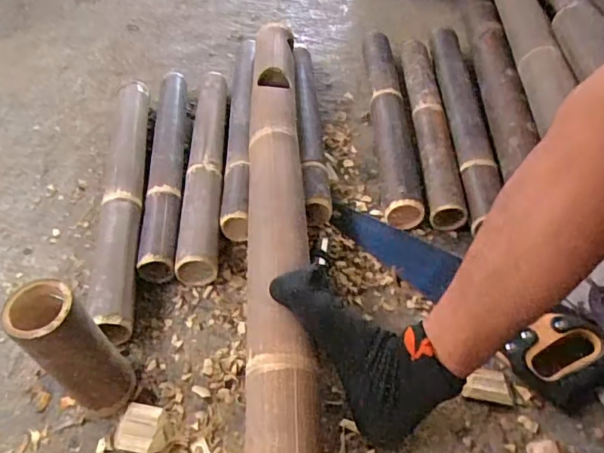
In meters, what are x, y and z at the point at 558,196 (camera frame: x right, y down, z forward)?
(0.226, -0.027, 0.463)

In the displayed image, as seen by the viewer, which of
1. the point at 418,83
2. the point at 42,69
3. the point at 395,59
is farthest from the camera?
the point at 42,69

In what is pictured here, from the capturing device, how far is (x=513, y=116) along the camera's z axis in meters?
0.88

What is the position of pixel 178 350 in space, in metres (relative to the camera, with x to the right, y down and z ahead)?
(-0.169, 0.169, 0.696)

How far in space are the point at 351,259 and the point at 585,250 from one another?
367 mm

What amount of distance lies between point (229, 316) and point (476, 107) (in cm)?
56.0

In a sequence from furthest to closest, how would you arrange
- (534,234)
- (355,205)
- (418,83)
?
(418,83), (355,205), (534,234)

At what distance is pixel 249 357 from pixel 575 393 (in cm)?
39.3

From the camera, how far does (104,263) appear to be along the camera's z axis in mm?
713

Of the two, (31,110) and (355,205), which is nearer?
(355,205)

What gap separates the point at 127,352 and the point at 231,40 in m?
0.87

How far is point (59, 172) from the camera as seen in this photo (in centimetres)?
95.2

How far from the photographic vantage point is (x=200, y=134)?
895mm

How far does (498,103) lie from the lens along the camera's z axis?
0.90m

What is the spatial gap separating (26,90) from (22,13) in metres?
0.41

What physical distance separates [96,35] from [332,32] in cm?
62.6

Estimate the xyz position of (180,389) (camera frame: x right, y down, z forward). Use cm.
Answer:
(-15.5, 20.8, 65.4)

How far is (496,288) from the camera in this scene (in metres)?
0.49

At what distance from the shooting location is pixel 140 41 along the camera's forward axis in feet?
4.19

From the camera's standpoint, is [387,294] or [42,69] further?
[42,69]

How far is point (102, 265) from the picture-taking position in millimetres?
711

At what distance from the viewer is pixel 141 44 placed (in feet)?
4.18

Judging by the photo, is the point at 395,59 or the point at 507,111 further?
the point at 395,59
